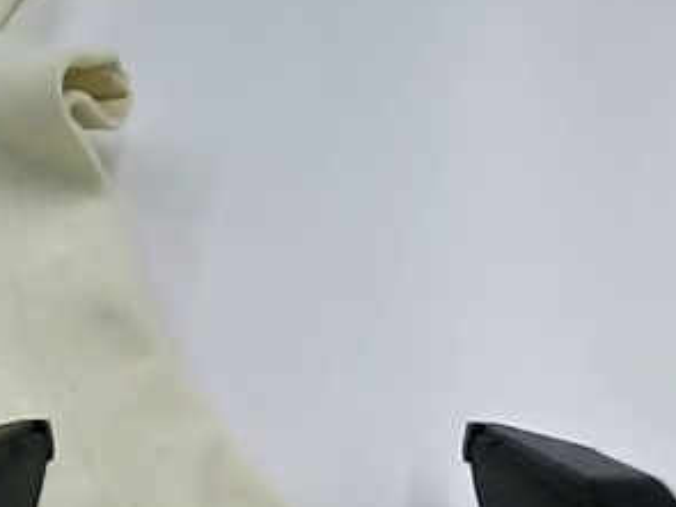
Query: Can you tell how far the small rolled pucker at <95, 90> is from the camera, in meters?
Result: 0.171 meters.
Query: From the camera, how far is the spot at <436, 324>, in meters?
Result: The spot at <436, 324> sits about 0.147 meters away.
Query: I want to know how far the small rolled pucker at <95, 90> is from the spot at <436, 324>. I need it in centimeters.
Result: 9.7 centimeters or so.
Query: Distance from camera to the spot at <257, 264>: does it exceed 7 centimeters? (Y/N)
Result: Y
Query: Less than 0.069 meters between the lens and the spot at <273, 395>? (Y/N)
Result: N
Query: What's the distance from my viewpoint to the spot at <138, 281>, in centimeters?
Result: Depth: 15.2 centimeters.
